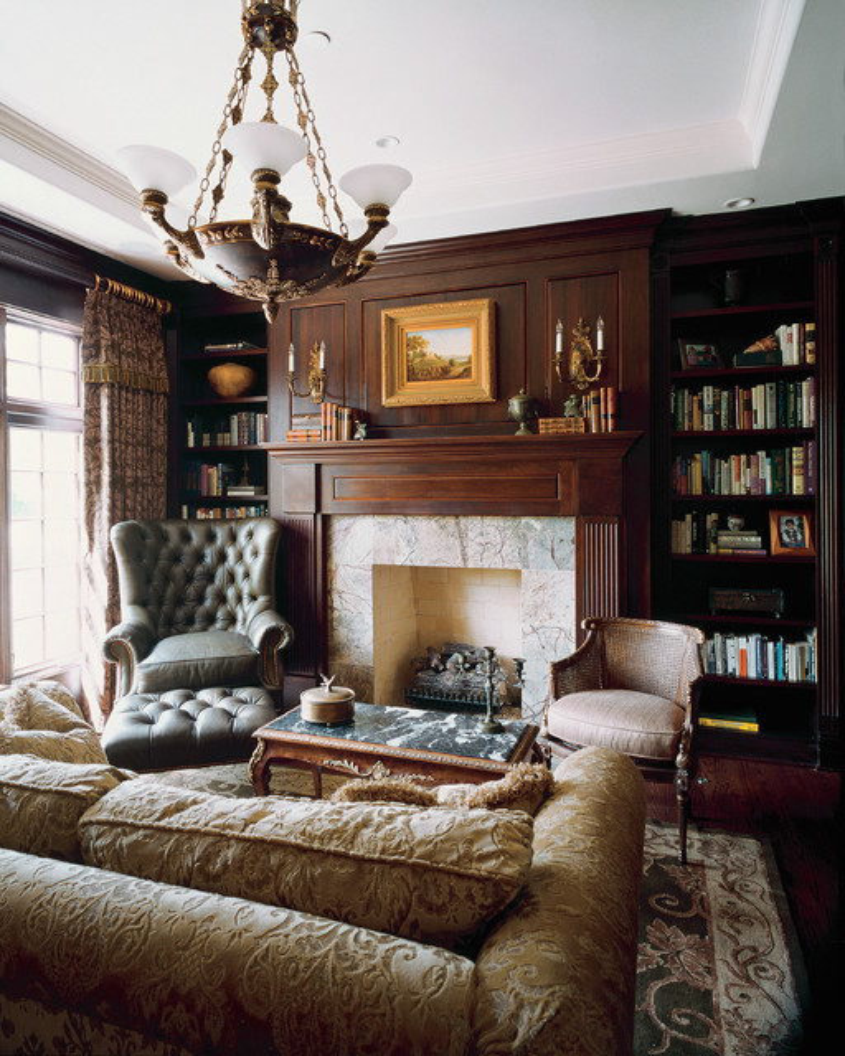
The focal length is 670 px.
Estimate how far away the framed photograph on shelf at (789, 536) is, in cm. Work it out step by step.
Edge pixels: (791, 511), (791, 556)
Actual span ≈ 22.9 cm
Span in the image = 556 − 511 = 45 px
Depth = focal length × actual span ÷ span in the image = 670 × 22.9 ÷ 45 = 341.0 cm
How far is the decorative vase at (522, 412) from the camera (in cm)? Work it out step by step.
Edge pixels: (519, 391), (530, 434)
Actual span ≈ 23.5 cm
Span in the image = √((530 − 519)² + (434 − 391)²) = 44 px
Depth = focal length × actual span ÷ span in the image = 670 × 23.5 ÷ 44 = 357.8 cm
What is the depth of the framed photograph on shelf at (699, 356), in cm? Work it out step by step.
Edge pixels: (678, 355), (720, 356)
Actual span ≈ 22.1 cm
Span in the image = √((720 − 678)² + (356 − 355)²) = 42 px
Depth = focal length × actual span ÷ span in the image = 670 × 22.1 ÷ 42 = 352.5 cm
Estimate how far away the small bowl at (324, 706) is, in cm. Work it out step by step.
Edge pixels: (300, 706), (354, 706)
Actual span ≈ 21.3 cm
Span in the image = 354 − 300 = 54 px
Depth = focal length × actual span ÷ span in the image = 670 × 21.3 ÷ 54 = 264.3 cm
